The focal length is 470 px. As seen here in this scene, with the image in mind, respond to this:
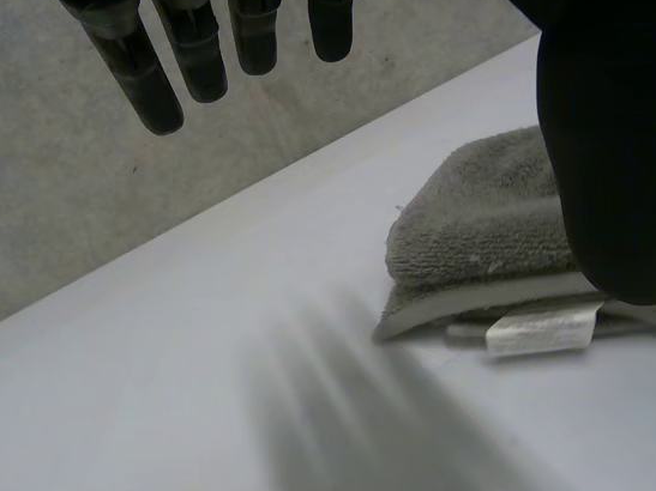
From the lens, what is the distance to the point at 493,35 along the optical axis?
31.44 inches

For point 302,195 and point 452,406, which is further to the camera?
point 302,195

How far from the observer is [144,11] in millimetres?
618

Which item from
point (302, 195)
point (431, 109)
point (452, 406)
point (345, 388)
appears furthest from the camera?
point (431, 109)

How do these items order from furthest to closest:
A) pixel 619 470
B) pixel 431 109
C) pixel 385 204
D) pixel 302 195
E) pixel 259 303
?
pixel 431 109 → pixel 302 195 → pixel 385 204 → pixel 259 303 → pixel 619 470

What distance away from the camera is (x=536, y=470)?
180 mm

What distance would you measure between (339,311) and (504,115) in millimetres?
334

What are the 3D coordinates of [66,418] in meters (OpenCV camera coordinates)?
(-0.195, 0.130, 0.360)

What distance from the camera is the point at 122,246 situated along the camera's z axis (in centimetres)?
70.3

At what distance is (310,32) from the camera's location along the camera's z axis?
2.281 feet

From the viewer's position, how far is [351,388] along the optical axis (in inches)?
10.25

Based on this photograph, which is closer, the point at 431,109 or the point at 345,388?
the point at 345,388

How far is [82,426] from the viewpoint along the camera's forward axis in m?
0.341

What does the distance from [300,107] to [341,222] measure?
13.14 inches

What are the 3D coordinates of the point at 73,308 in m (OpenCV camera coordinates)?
(-0.309, 0.077, 0.584)

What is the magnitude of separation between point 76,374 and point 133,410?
4.78 inches

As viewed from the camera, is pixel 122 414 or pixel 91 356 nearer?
pixel 122 414

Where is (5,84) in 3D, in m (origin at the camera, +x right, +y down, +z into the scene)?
(-0.403, -0.202, 0.597)

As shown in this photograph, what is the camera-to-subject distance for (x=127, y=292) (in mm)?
545

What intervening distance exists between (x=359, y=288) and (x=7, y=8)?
22.32 inches

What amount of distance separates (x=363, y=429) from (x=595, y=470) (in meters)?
0.102

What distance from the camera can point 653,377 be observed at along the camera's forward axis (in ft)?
0.625

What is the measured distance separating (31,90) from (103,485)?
1.749ft
